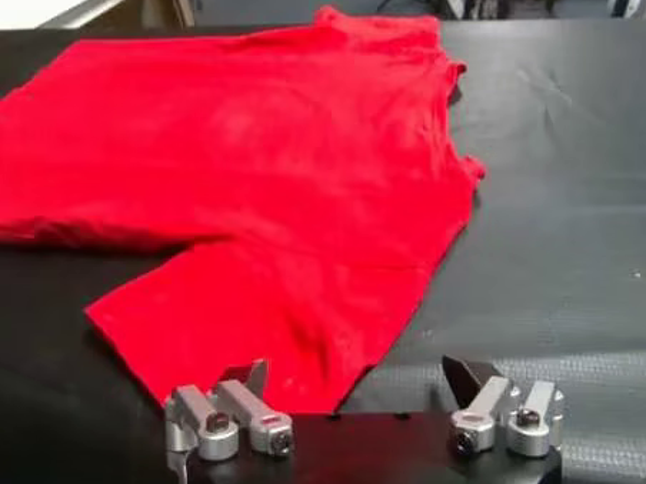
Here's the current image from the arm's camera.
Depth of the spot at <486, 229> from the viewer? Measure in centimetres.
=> approx. 29.4 centimeters
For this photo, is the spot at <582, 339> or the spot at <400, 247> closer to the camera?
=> the spot at <582, 339>
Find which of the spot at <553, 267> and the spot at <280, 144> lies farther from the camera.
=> the spot at <280, 144>
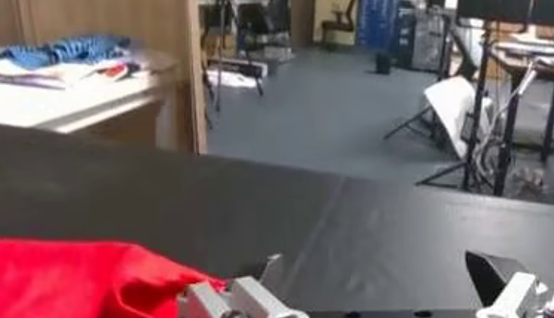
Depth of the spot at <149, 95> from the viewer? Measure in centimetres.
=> approx. 119.0 centimeters
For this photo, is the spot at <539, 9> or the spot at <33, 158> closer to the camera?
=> the spot at <33, 158>
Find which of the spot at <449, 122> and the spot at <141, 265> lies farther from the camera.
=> the spot at <449, 122>
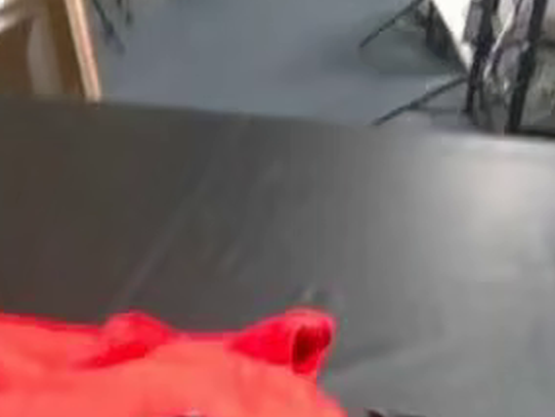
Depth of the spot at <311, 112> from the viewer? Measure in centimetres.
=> approx. 265.0 centimeters
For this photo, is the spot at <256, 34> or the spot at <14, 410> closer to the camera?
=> the spot at <14, 410>
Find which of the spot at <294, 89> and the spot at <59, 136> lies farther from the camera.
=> the spot at <294, 89>
